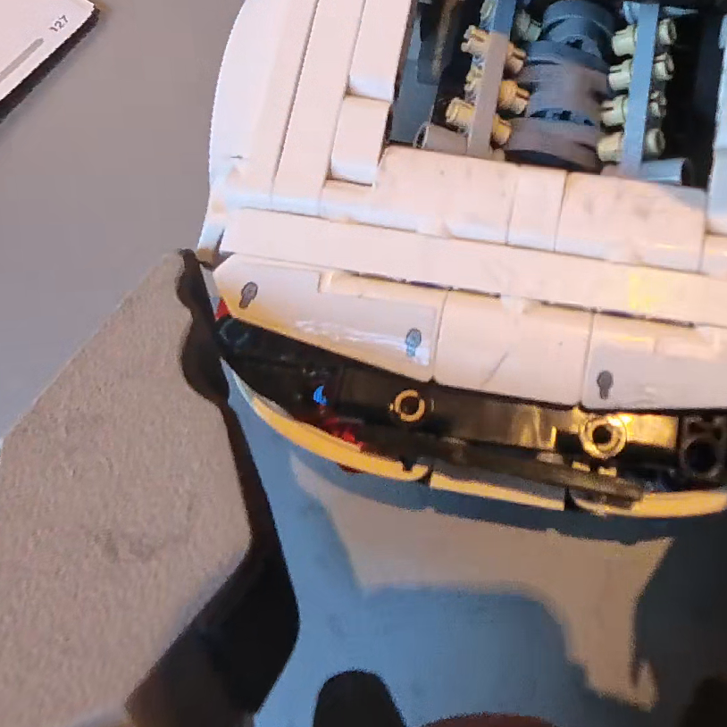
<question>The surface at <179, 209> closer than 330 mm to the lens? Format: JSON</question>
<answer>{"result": true}</answer>
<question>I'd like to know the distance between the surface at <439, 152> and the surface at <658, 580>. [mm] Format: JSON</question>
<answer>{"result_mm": 97}</answer>
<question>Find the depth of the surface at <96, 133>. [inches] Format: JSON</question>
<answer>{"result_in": 7.5}</answer>
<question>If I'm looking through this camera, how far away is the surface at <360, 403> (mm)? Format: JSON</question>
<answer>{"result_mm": 121}</answer>
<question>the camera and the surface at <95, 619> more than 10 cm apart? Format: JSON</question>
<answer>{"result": false}</answer>
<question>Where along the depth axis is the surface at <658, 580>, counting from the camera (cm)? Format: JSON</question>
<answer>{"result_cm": 14.3}</answer>
